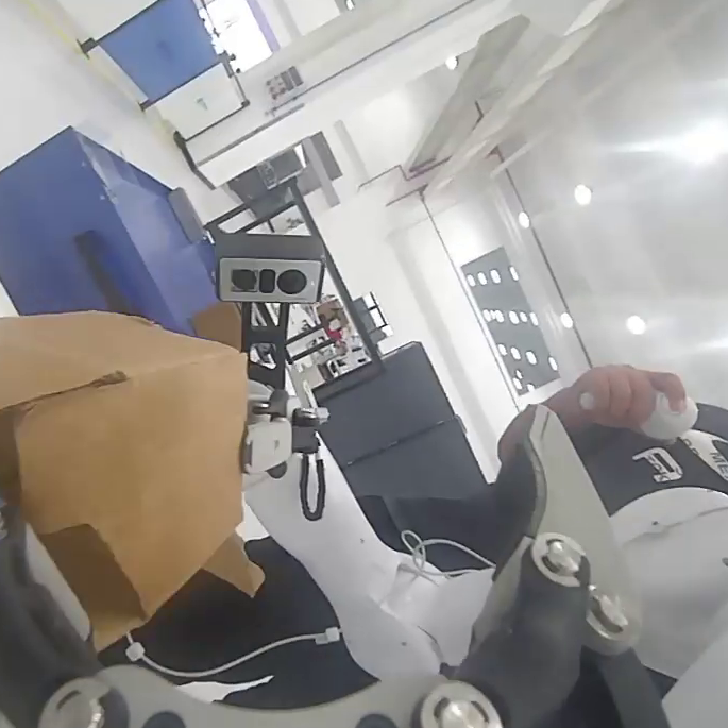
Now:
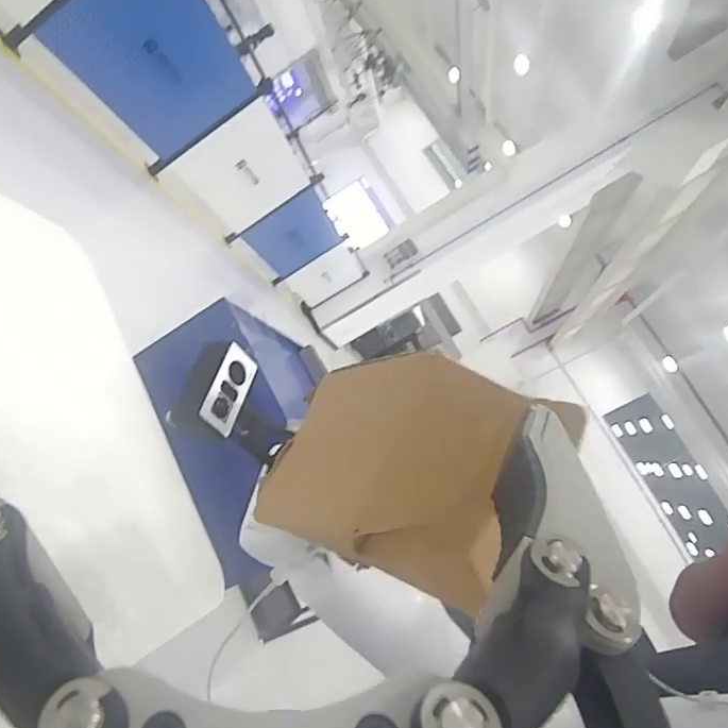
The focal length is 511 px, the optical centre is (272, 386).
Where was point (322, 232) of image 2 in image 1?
[197, 46]
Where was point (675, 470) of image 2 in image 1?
[513, 317]
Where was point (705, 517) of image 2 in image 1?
[531, 357]
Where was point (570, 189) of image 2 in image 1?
[460, 26]
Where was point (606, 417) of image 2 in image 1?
[463, 267]
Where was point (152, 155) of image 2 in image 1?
out of view
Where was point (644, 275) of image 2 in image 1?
[515, 129]
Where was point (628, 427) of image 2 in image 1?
[480, 278]
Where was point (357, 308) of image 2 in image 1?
[236, 144]
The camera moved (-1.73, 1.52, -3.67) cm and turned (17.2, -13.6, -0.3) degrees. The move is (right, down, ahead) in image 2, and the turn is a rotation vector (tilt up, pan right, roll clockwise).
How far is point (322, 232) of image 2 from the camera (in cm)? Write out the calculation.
In image 1: (197, 46)
Lens distortion: too large to triangulate
Depth by eye ~ 529.7 cm
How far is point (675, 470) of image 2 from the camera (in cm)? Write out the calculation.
In image 1: (513, 317)
Lens distortion: too large to triangulate
Depth by eye ~ 643.1 cm
